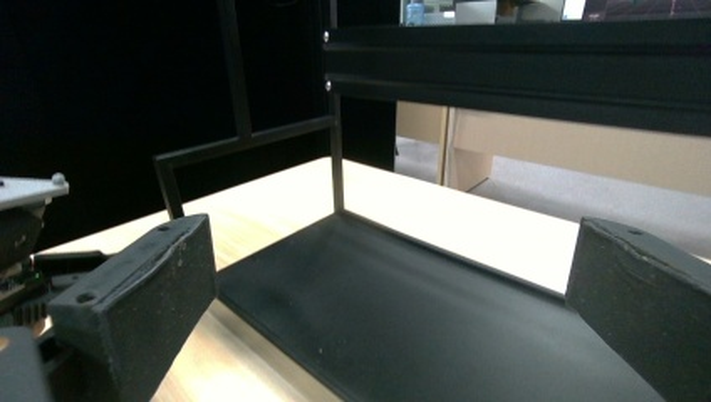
### Which is closer to the camera if you compare point <478, 139> and point <498, 337>?
point <498, 337>

### What's the camera's distance to point <564, 44> in mm?
226

### Depth estimate for point <482, 89>, please. Report lengths in mm.
271

### depth from camera for point <389, 360>
Report lengths in mm.
250

